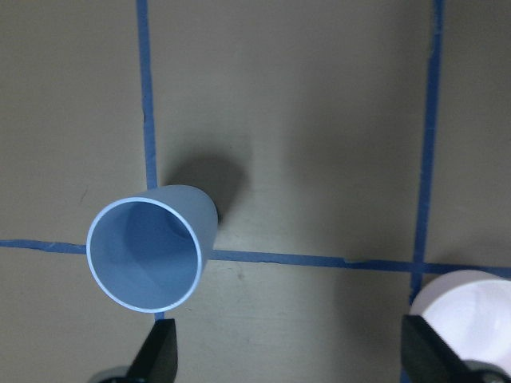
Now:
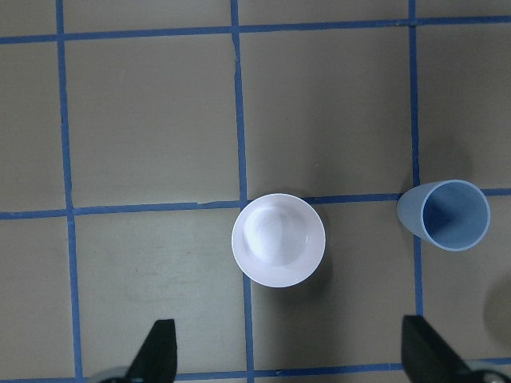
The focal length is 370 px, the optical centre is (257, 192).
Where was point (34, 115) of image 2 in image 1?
[116, 79]
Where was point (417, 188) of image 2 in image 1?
out of view
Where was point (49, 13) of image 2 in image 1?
out of view
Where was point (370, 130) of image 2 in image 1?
out of view
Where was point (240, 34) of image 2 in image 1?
out of view
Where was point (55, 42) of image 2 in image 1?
out of view
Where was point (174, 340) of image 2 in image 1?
on the gripper
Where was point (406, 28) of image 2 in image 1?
out of view
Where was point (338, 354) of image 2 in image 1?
out of view
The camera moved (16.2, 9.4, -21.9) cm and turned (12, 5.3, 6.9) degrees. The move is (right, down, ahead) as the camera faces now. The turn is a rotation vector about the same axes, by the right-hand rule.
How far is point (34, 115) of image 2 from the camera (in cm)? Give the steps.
In image 1: (116, 79)
Lens distortion: small
With the camera's turn undone = (116, 79) rotated by (-12, -5.3, -6.9) degrees = (73, 176)
Disparity in y = 176 - 115 = 61 px
Pixels from centre = 176 - 192 = -16 px
Depth = (focal length * move down - pixels from centre * move ahead) / disparity = (370 * 9.4 - (-16) * (-21.9)) / 61 = (3478 - 350.4) / 61 = 3127.6 / 61 = 51.3 cm
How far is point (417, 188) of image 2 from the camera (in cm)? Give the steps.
In image 1: out of view, so can't triangulate
Depth: about 47.0 cm
